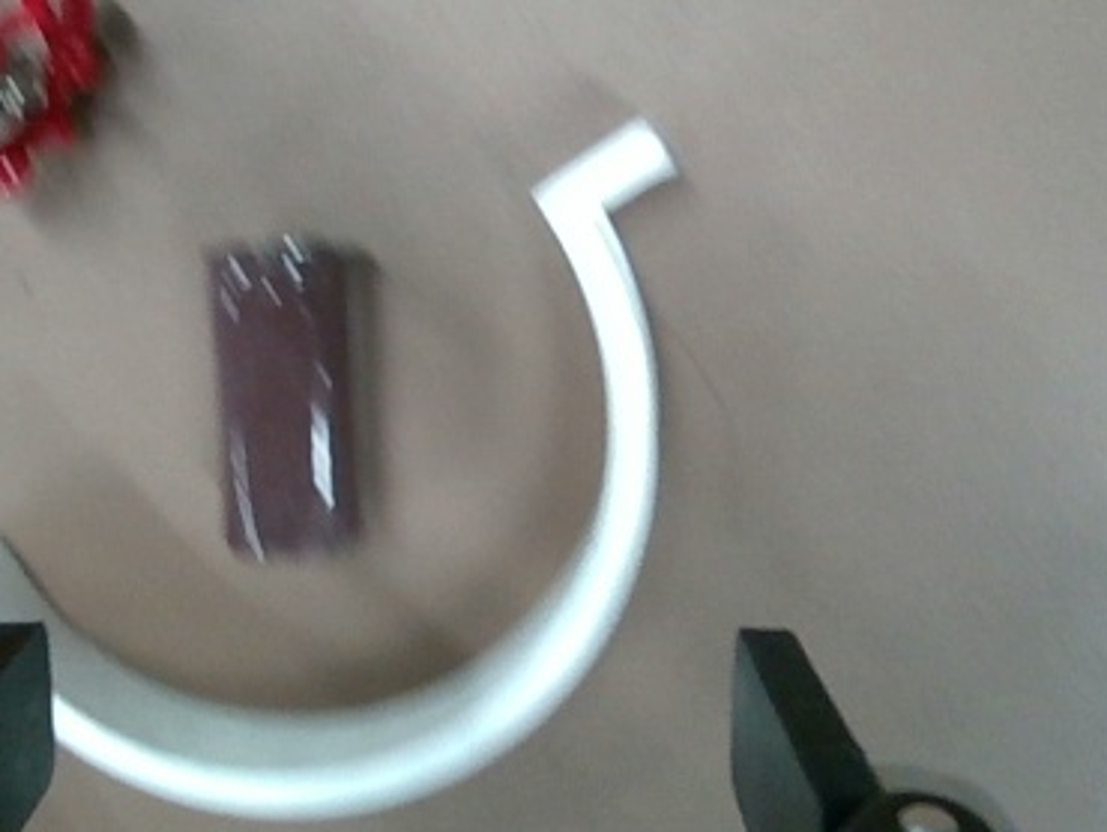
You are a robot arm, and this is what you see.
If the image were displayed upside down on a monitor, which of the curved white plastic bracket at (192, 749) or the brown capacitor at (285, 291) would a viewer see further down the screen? the brown capacitor
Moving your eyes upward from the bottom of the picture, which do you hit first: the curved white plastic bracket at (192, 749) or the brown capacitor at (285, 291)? the curved white plastic bracket
